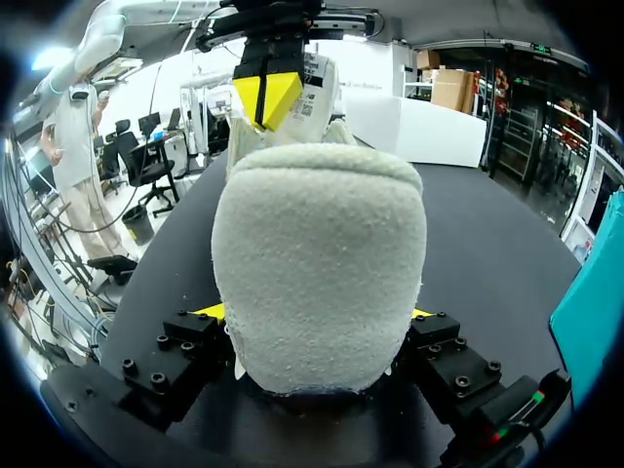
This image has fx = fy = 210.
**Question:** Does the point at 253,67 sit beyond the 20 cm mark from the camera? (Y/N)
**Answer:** N

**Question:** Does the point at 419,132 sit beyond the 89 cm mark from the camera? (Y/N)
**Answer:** N

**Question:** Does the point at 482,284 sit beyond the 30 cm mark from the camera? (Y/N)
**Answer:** N

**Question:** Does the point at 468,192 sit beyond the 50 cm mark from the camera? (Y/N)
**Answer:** N

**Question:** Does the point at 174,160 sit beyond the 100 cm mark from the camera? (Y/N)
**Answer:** Y

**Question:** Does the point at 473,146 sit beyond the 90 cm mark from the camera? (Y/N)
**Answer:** N

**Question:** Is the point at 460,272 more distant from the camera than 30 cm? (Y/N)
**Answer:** N

